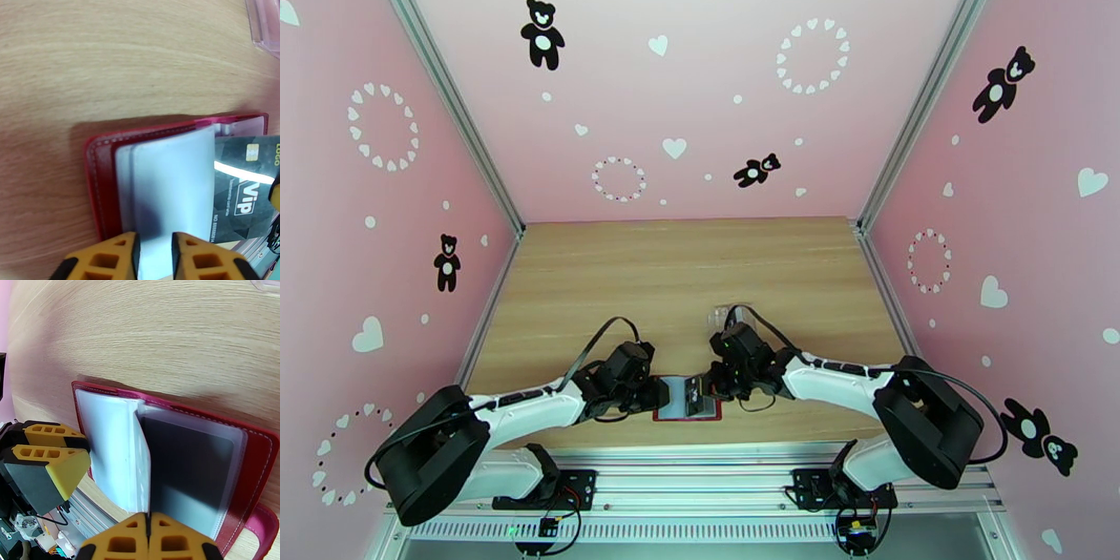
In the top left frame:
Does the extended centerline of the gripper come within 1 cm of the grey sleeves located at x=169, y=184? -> No.
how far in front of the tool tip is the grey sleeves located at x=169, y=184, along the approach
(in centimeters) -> 1.6 cm.
